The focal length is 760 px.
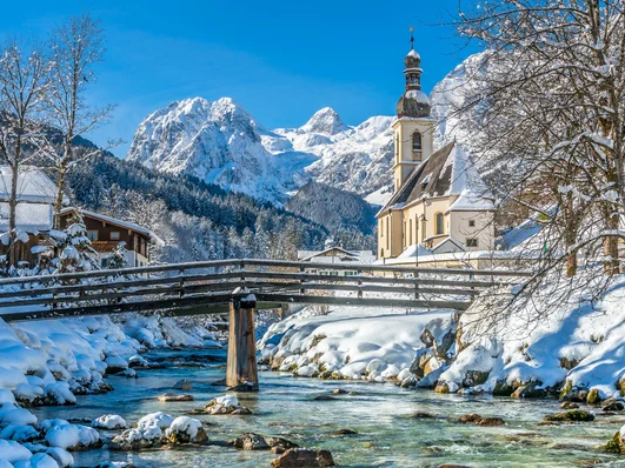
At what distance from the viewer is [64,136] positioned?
32.6 metres

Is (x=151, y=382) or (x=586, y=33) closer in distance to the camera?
(x=586, y=33)

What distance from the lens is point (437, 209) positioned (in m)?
59.0

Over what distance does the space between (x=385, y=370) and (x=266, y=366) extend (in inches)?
427

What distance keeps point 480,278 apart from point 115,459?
25339 millimetres

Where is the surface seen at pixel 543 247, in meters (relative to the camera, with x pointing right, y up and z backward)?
(4.34, -0.25, -14.33)

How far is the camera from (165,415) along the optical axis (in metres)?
14.5

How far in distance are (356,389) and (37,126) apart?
59.0 ft

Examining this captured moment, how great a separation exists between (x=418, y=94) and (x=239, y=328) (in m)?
57.6

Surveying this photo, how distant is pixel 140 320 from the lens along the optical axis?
49776 millimetres

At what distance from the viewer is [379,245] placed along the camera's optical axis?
7536 centimetres

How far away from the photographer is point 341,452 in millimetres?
12975

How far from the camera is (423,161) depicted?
238ft

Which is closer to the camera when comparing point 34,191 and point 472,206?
point 34,191

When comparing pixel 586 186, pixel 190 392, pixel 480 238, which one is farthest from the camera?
pixel 480 238

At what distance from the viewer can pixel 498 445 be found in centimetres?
1341

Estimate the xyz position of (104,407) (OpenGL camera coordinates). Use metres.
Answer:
(-4.99, -4.16, -18.29)

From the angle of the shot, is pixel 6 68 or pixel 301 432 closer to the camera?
pixel 301 432

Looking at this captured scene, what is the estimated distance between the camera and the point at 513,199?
544 inches

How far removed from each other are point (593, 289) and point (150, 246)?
5789 cm

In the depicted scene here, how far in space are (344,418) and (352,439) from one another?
2.88m

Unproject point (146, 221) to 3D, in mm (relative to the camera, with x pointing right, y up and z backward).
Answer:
(-17132, 1275, -78790)

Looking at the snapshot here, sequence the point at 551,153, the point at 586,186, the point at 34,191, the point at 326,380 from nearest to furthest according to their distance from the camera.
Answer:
1. the point at 551,153
2. the point at 586,186
3. the point at 326,380
4. the point at 34,191
